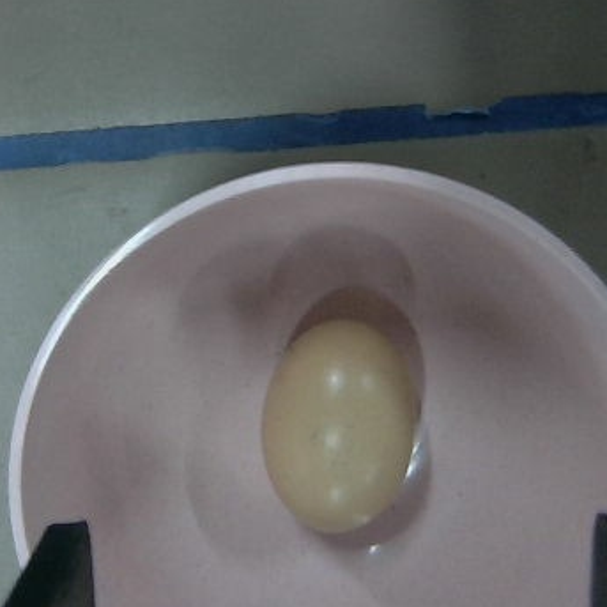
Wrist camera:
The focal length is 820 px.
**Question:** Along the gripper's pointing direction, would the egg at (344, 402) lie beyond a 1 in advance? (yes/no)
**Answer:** yes

